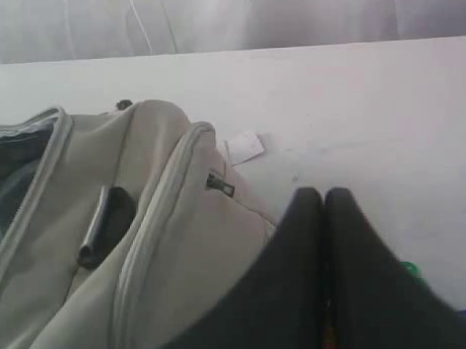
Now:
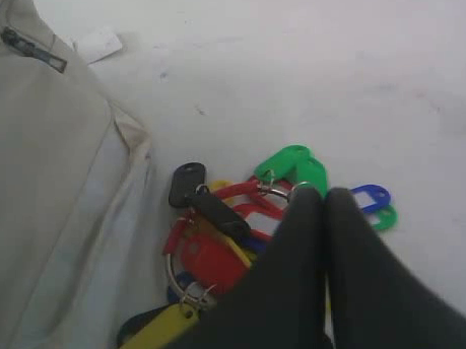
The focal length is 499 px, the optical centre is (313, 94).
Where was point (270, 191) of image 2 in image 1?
hidden
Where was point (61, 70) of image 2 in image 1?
[231, 195]
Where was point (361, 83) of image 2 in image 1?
[463, 200]
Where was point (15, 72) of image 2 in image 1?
[205, 205]
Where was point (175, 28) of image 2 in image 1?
[302, 131]
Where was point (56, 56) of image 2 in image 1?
[228, 183]
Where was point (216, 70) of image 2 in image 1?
[338, 177]
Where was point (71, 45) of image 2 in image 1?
[223, 145]
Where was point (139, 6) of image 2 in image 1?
[273, 106]
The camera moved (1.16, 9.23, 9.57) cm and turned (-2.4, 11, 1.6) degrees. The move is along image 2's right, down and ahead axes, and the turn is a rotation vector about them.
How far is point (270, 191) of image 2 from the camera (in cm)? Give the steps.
Match in image 1: hidden, so can't triangulate
Estimated depth ≈ 32.8 cm
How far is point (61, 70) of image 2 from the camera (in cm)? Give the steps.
Match in image 1: (231, 195)
Lens distortion: small
With the camera's turn undone = (231, 195) rotated by (2.4, -11, -1.6) degrees = (132, 182)
Disparity in y = 182 - 70 = 112 px
Pixels from centre = 182 - 94 = 88 px
Depth = (focal length * move down - pixels from centre * move ahead) / disparity = (499 * 9.23 - 88 * 9.57) / 112 = (4605.77 - 842.16) / 112 = 3763.61 / 112 = 33.6 cm
